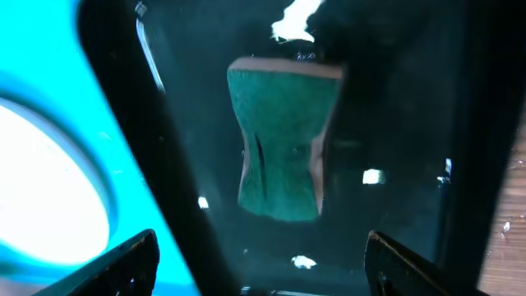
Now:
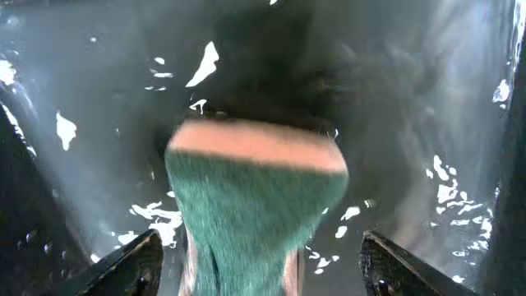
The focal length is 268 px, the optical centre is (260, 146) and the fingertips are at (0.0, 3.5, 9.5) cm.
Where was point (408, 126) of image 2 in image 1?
[397, 71]
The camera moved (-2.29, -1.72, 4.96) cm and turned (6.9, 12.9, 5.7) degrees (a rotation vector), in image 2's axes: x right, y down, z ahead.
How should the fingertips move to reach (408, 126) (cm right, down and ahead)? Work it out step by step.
Same point in image 1: (397, 71)
Lens distortion: small
With the camera's turn undone = (397, 71) rotated by (-6.9, -12.9, -5.7) degrees = (320, 100)
Parallax in x = 320 − 408 = -88 px
Pixels from centre = 320 − 260 = 60 px
Depth = (focal length × move right − pixels from centre × move ahead) ÷ parallax = (268 × (-2.29) − 60 × 4.96) ÷ (-88) = (-613.72 − 297.6) ÷ (-88) = -911.32 ÷ (-88) = 10.4 cm
Right of the camera = (x − centre x) × depth ÷ focal length = (408 − 260) × 10.4 ÷ 268 = 5.7 cm
Down from the camera = (y − centre y) × depth ÷ focal length = (126 − 146) × 10.4 ÷ 268 = -0.8 cm
Offset = (right, down, depth) − fingertips = (5.7, -0.8, 10.4) − (0.0, 3.5, 9.5) = (5.7, -4.3, 0.9) cm
Between the fingers? no
